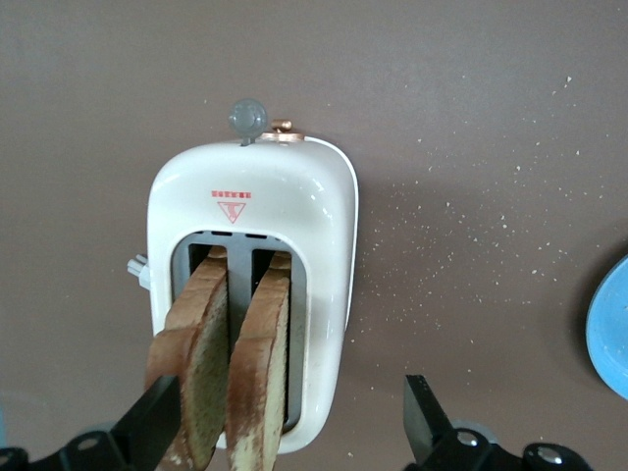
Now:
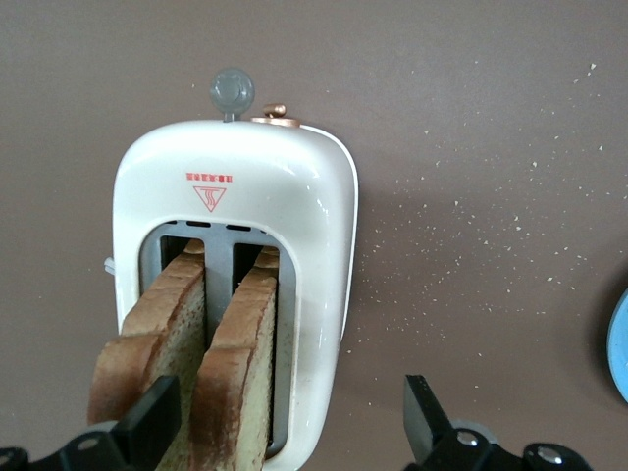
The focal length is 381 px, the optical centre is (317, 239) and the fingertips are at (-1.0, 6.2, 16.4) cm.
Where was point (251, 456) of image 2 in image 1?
[272, 428]
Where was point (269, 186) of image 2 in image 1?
[282, 201]
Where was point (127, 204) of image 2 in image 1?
[160, 217]
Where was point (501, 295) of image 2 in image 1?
[490, 287]
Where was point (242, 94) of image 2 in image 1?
[257, 121]
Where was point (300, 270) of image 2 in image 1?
[310, 271]
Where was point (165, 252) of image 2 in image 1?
[192, 257]
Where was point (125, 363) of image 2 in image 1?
[171, 351]
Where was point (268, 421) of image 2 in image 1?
[284, 400]
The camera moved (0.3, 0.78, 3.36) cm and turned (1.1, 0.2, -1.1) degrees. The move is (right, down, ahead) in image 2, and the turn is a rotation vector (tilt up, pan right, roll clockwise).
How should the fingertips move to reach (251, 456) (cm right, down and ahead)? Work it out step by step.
Same point in image 1: (272, 428)
Lens distortion: small
Without the rotation = (272, 428) rotated by (-1.1, -0.2, 1.1) degrees = (266, 436)
Disparity in y = 436 − 456 = -20 px
Pixels from centre = 436 − 239 = 197 px
Depth = (focal length × move down − pixels from centre × move ahead) ÷ disparity = (381 × 0.78 − 197 × 3.36) ÷ (-20) = (297.18 − 661.92) ÷ (-20) = -364.74 ÷ (-20) = 18.2 cm
Right of the camera = (x − centre x) × depth ÷ focal length = (251 − 317) × 18.2 ÷ 381 = -3.2 cm
Down from the camera = (y − centre y) × depth ÷ focal length = (456 − 239) × 18.2 ÷ 381 = 10.4 cm
Offset = (right, down, depth) − fingertips = (-3.2, 10.4, 18.2) − (-1.0, 6.2, 16.4) = (-2.2, 4.2, 1.8) cm
Between the fingers? no
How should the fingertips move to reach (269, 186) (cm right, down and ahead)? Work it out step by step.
Same point in image 1: (282, 201)
Lens distortion: small
Without the rotation = (282, 201) rotated by (-1.1, -0.2, 1.1) degrees = (281, 208)
Disparity in y = 208 − 186 = 22 px
Pixels from centre = 208 − 239 = -31 px
Depth = (focal length × move down − pixels from centre × move ahead) ÷ disparity = (381 × 0.78 − (-31) × 3.36) ÷ 22 = (297.18 − (-104.16)) ÷ 22 = 401.34 ÷ 22 = 18.2 cm
Right of the camera = (x − centre x) × depth ÷ focal length = (269 − 317) × 18.2 ÷ 381 = -2.3 cm
Down from the camera = (y − centre y) × depth ÷ focal length = (186 − 239) × 18.2 ÷ 381 = -2.5 cm
Offset = (right, down, depth) − fingertips = (-2.3, -2.5, 18.2) − (-1.0, 6.2, 16.4) = (-1.3, -8.7, 1.8) cm
Between the fingers? no
